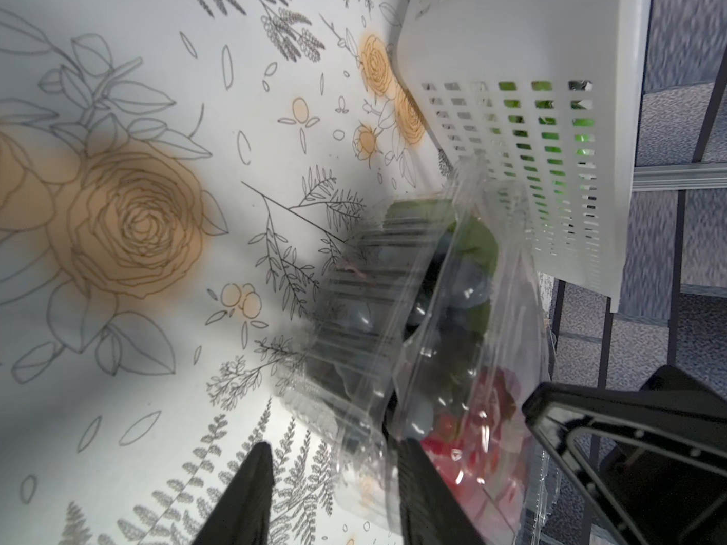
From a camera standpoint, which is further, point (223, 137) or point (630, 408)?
point (630, 408)

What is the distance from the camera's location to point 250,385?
0.134 metres

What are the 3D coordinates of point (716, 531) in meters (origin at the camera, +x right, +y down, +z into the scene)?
(0.119, 0.083, 0.134)

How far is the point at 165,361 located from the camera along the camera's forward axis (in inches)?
4.13

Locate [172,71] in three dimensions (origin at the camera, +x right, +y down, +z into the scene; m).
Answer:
(-0.058, -0.057, 0.097)

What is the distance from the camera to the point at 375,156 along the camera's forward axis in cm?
18.9

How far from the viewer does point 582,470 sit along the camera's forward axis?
0.142m

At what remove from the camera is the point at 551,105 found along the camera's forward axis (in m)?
0.155

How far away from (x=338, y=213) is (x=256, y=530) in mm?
121

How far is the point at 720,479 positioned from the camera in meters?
0.135

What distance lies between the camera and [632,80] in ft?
0.392

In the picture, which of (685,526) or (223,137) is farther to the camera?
(685,526)

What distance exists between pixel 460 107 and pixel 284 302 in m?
0.132

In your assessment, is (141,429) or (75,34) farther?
(141,429)

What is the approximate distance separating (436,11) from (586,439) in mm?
181

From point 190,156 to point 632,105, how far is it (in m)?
0.153

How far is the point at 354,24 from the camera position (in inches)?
6.43

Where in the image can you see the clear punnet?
[419,336]
